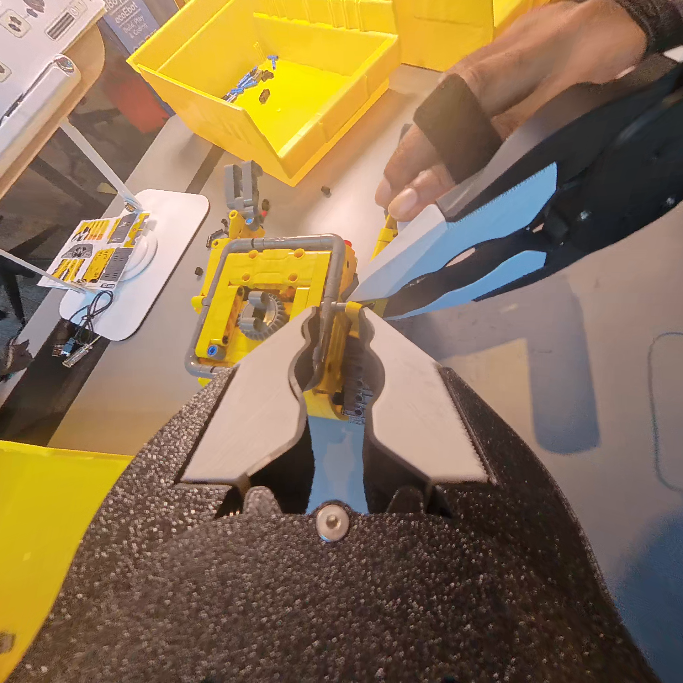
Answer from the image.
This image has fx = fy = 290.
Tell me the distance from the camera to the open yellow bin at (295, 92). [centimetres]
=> 42.6
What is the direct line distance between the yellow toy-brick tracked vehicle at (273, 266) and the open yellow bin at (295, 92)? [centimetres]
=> 41.3
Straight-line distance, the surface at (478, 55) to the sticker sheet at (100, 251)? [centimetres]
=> 50.3
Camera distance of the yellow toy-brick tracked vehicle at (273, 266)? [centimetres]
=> 17.2
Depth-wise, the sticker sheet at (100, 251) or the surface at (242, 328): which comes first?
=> surface at (242, 328)
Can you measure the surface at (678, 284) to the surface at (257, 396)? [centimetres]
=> 30.8
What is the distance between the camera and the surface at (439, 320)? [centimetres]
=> 25.4
